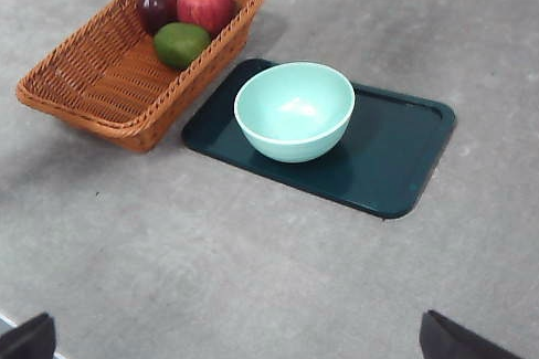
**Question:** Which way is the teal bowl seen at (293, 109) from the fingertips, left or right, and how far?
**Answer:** 61 millimetres right

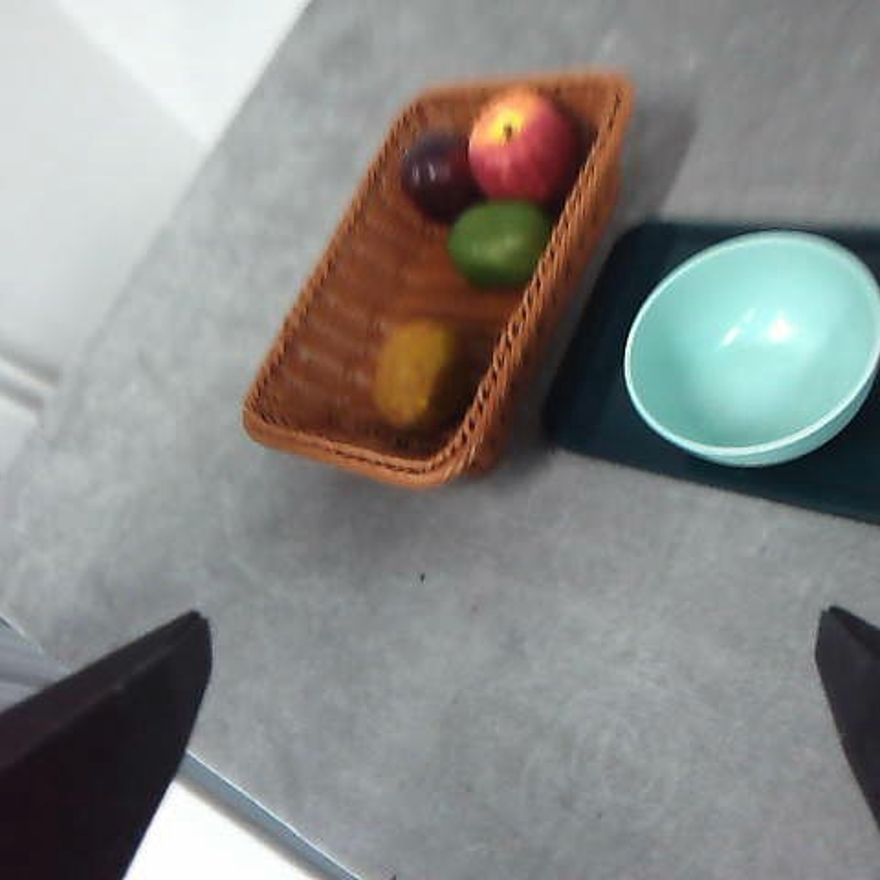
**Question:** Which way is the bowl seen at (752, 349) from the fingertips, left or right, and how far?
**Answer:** 126 millimetres right

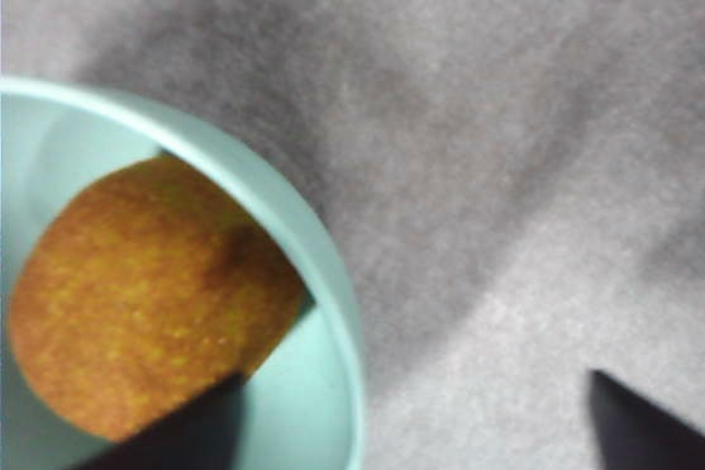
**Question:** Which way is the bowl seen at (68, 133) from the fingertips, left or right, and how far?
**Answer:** 83 millimetres left

